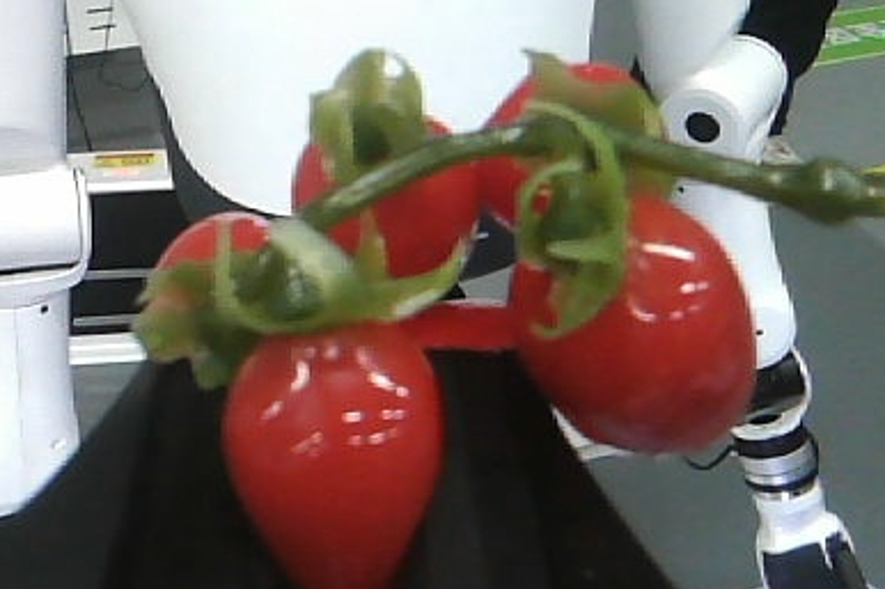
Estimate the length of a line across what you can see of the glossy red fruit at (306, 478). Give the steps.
Real size ≈ 1.6 cm
Edge pixels: (232, 478), (434, 478)
Size in the image = 434 - 232 = 202 px
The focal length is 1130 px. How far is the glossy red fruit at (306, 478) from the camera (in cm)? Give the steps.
Distance from the camera = focal length × real size / size in the image = 1130 × 1.6 / 202 = 9.0 cm
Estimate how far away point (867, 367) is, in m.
1.875
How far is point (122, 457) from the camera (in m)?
0.094
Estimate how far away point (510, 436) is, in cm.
9.6
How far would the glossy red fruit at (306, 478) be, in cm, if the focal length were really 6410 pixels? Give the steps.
Distance from the camera = focal length × real size / size in the image = 6410 × 1.6 / 202 = 50.8 cm
